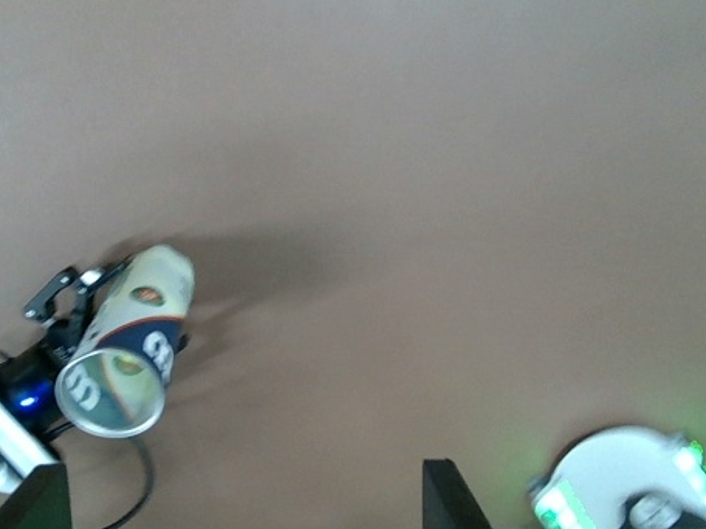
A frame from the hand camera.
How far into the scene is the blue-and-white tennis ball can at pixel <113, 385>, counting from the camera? Approximately 0.459 metres
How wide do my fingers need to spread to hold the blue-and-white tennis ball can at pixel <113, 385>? Approximately 0.070 metres
